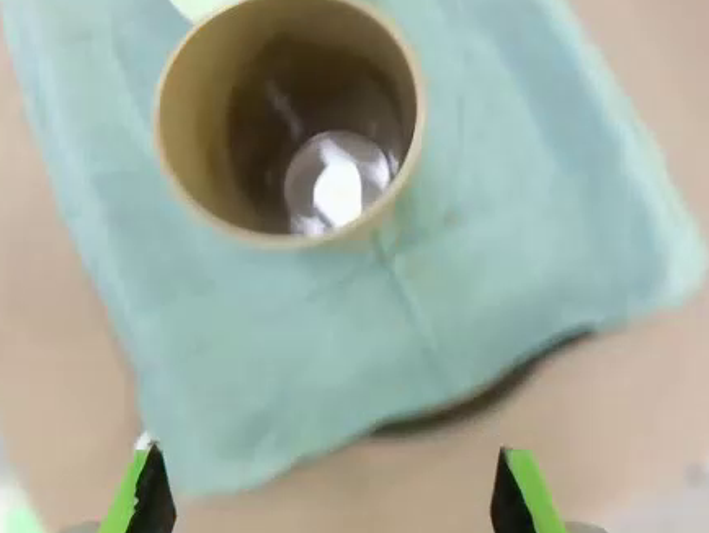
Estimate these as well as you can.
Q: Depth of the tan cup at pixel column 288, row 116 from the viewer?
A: 11.0 in.
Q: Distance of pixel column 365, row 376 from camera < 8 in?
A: No.
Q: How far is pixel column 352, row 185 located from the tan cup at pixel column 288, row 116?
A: 2.2 in.
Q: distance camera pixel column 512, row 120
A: 12.9 in.
